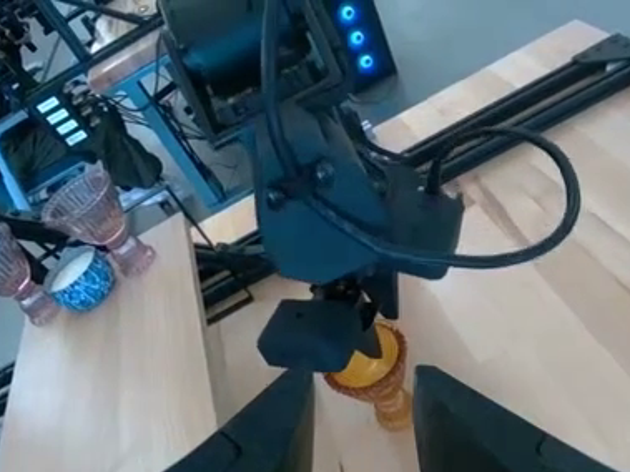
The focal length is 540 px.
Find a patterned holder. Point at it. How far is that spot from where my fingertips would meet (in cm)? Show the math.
Where the fingertips would meet: at (370, 388), depth ≈ 10.9 cm
Patterned holder: at (82, 213), depth ≈ 47.0 cm
Forward = object depth - fingertip depth = 47.0 - 10.9 = 36.1 cm
Right of the fingertips ≈ -21.7 cm
Down from the fingertips ≈ -9.2 cm
Distance = √(forward² + right² + down²) = √(36.1² + (-21.7)² + (-9.2)²) = 43.1 cm
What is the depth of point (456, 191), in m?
0.628
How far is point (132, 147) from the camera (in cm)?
216.6
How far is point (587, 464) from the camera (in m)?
0.066
